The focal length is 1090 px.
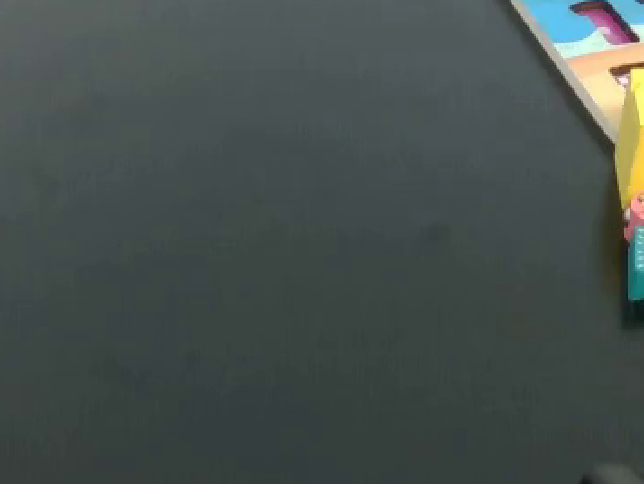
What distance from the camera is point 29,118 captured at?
1.424 feet

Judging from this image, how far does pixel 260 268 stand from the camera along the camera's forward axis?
361mm

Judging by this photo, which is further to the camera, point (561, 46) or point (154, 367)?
point (561, 46)

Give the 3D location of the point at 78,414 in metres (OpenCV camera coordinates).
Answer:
(-0.070, 0.050, 0.310)

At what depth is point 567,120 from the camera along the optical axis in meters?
0.430

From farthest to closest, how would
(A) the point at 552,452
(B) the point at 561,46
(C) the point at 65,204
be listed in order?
(B) the point at 561,46 → (C) the point at 65,204 → (A) the point at 552,452

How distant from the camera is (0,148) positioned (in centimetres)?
41.7

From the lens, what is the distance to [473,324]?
33.9 centimetres

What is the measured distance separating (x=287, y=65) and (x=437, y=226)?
0.123m

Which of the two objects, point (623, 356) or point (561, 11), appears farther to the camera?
point (561, 11)

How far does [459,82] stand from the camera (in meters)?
0.452

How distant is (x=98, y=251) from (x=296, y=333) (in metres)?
0.079

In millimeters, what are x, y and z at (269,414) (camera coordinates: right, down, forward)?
(-15, 49, 310)

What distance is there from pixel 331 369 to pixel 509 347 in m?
0.053

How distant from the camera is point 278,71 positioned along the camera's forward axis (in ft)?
1.513

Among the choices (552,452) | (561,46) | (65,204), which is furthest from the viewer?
(561,46)

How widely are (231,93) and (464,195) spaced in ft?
0.370

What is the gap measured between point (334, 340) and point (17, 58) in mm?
223

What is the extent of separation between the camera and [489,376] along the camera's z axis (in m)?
0.320

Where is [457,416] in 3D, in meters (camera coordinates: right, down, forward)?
(0.038, 0.049, 0.309)

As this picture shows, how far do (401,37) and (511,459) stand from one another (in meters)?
0.239

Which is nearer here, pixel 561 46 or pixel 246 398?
pixel 246 398

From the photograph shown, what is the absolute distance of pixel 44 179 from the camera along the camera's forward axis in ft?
1.315
